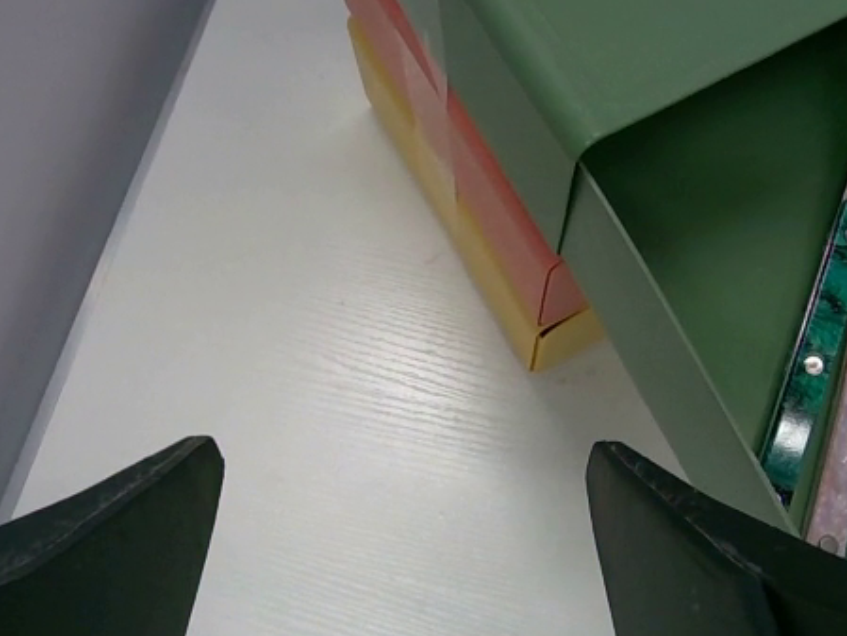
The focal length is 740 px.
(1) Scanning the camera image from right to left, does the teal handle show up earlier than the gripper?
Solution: yes
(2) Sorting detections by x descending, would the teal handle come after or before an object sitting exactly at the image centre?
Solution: before
